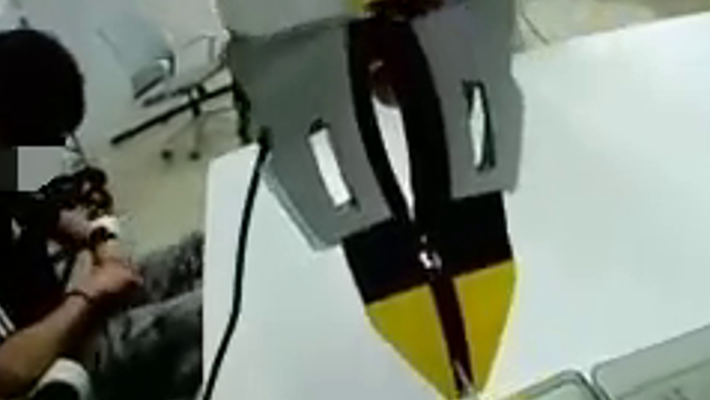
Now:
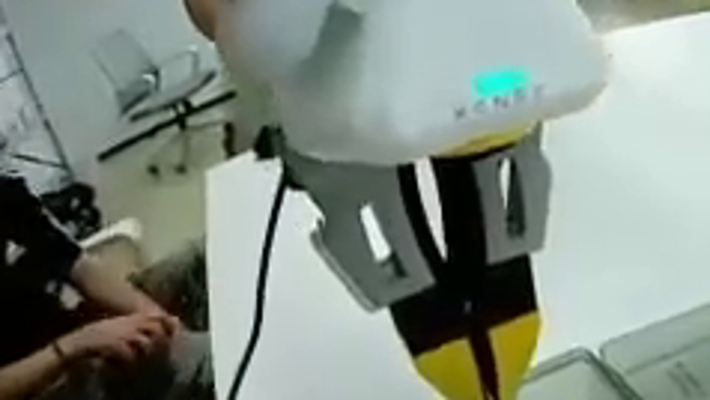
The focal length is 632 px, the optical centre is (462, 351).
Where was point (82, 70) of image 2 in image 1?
[96, 54]
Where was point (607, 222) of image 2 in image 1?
[610, 230]
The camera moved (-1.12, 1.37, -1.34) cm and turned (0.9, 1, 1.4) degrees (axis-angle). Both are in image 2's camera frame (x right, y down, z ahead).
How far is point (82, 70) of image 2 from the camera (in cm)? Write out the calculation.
Match in image 1: (96, 54)
Lens distortion: too large to triangulate
Depth by eye: about 334.6 cm
